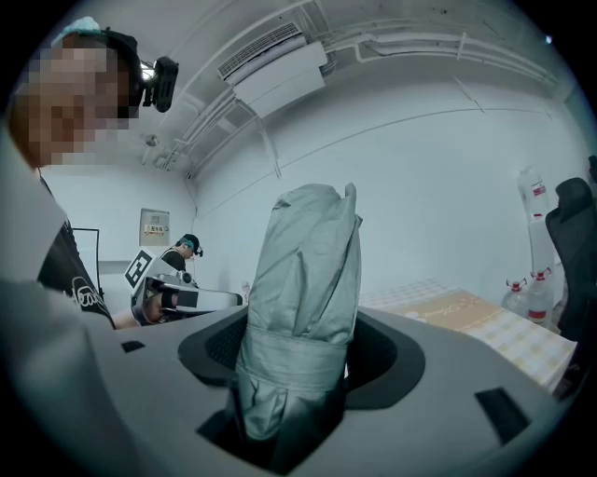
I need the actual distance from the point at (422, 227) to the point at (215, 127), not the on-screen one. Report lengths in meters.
2.768 m
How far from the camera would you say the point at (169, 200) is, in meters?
1.811 m
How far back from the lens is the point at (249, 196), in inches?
65.0 in
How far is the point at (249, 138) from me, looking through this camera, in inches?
66.8 in
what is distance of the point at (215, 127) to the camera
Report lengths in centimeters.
158.3 cm
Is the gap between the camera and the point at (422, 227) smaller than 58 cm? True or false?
false
